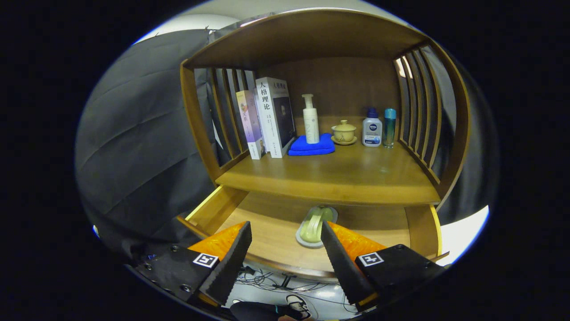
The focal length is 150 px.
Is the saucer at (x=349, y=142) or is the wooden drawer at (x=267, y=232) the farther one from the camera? the saucer
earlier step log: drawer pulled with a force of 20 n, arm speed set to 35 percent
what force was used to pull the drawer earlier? the drawer was pulled with a force of 20 n.
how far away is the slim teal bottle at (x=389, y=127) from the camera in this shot approx. 347 mm
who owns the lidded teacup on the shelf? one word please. unknown
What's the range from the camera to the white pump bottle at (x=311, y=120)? approx. 415 mm
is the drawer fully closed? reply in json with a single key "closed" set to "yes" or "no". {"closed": "no"}
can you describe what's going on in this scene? a wooden shelf unit holds some upright books, a white pump bottle on a folded blue cloth, a lidded cup and a couple of other bottles. below it a drawer is pulled open with a pale green item on a dish inside. two gripper fingers with orange inner surfaces reach in from the bottom of the view.
